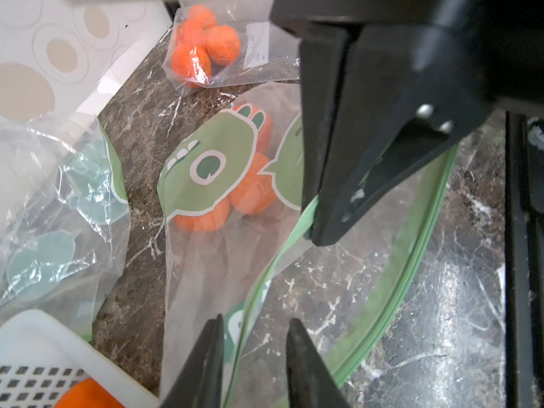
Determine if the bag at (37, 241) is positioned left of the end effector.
Yes.
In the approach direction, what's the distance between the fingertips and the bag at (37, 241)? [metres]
0.183 metres.
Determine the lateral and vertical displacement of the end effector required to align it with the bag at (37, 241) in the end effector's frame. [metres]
Left by 0.274 metres and down by 0.098 metres.
